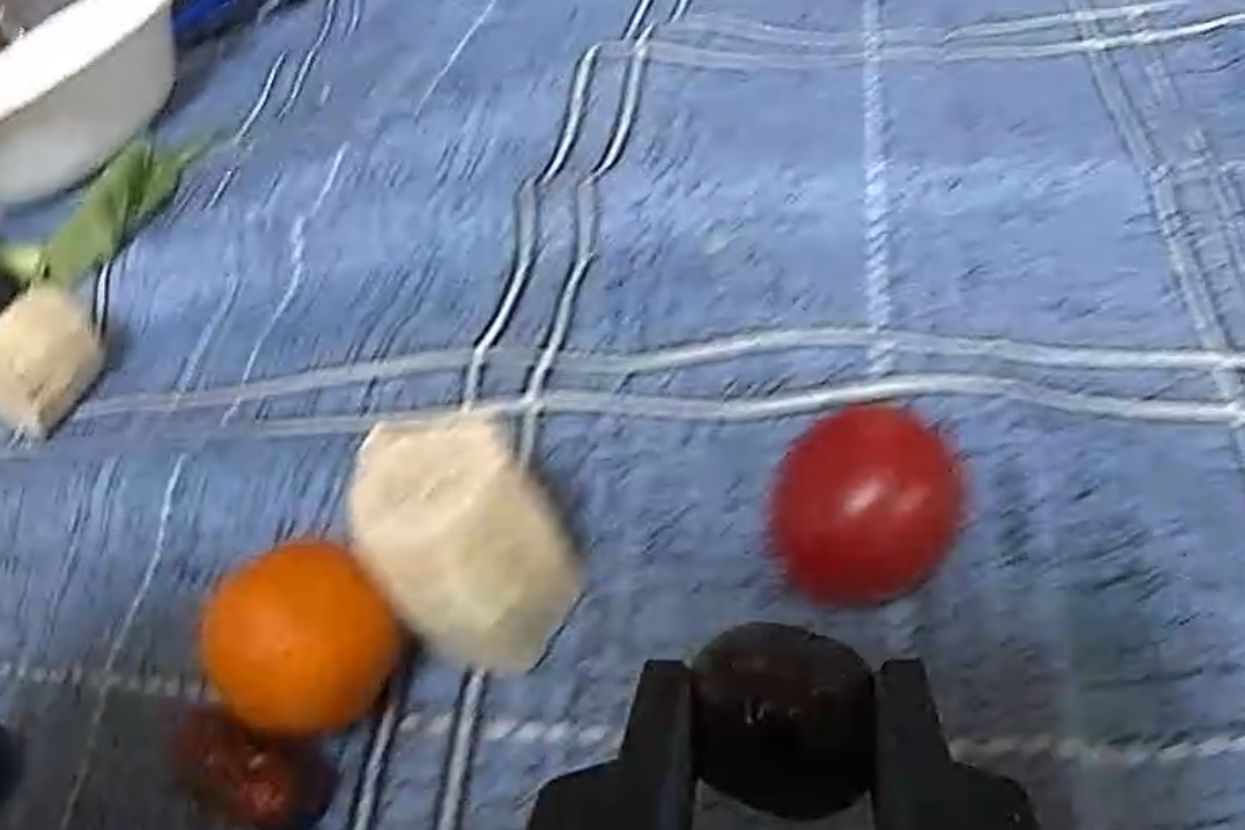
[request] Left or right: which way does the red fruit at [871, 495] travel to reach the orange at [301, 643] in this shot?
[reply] left
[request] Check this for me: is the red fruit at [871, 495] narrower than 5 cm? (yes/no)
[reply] yes
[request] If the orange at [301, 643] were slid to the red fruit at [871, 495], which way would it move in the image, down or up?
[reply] up
